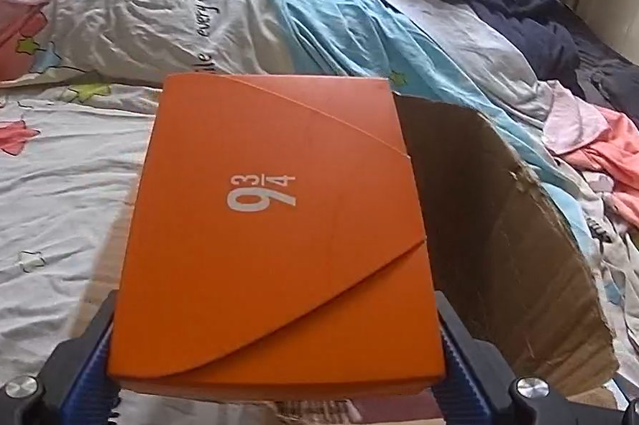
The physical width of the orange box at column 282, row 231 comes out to 0.075 metres.
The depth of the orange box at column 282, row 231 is 0.107 metres.
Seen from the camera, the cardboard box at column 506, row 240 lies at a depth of 0.282 metres.
